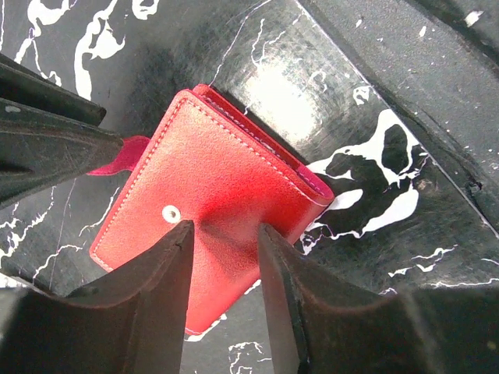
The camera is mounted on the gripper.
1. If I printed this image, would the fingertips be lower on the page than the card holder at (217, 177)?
Yes.
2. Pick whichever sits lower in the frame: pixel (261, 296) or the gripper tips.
Pixel (261, 296) is lower in the frame.
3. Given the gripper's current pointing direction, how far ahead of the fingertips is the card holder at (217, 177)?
Something like 1.3 centimeters.
